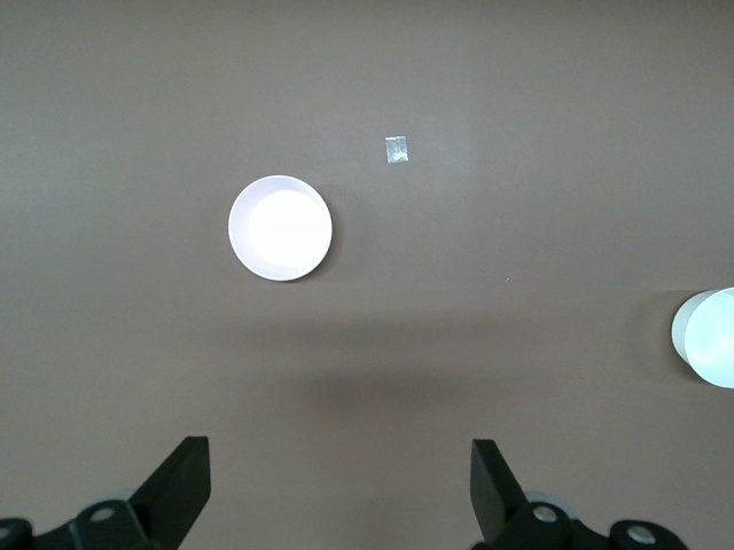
What is the Euclidean distance between the pink bowl at [281, 227] and the white bowl at [710, 337]? Tell me briefly.
=> Around 53.6 cm.
Tell me if the white bowl at [710, 337] is nearer to the camera than 30 cm. True or false?
=> False.
What's the camera depth reading for point [30, 264]? Tell me briefly.
=> 56.9 cm.
What's the straight distance from point [30, 264] over to point [141, 85]? Tell me briefly.
=> Best guess: 27.2 cm.
Range to the pink bowl at [281, 227]? Tell me briefly.
=> About 54.9 cm from the camera.
Depth of point [195, 352] from the viewer? Answer in a sentence.
=> The camera is 57.6 cm from point [195, 352].
